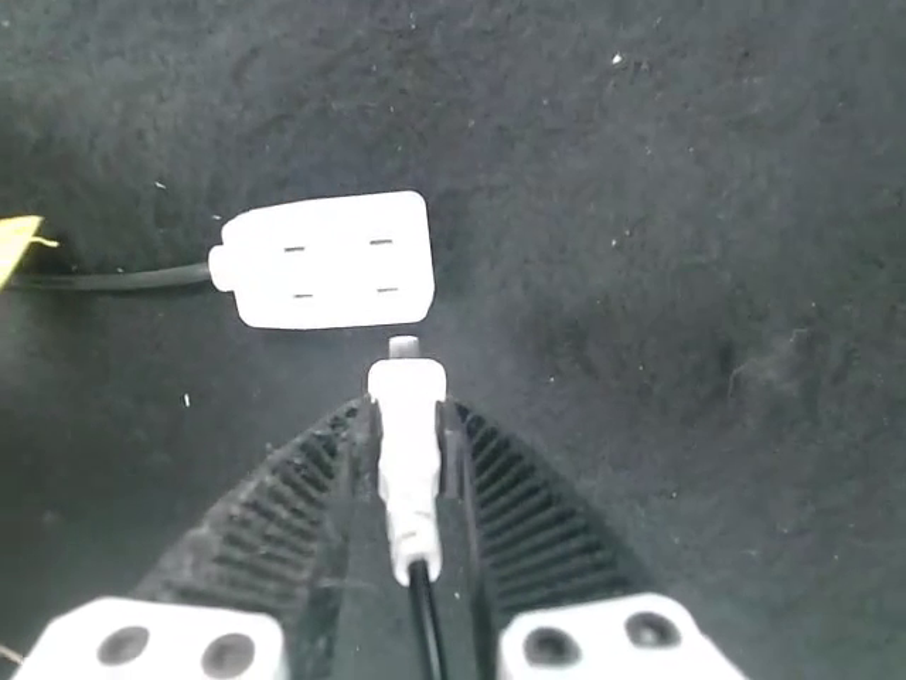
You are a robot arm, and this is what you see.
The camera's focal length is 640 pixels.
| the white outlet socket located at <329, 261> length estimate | 55 mm |
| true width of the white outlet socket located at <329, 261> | 31 mm |
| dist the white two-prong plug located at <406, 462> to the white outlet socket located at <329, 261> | 58 mm |
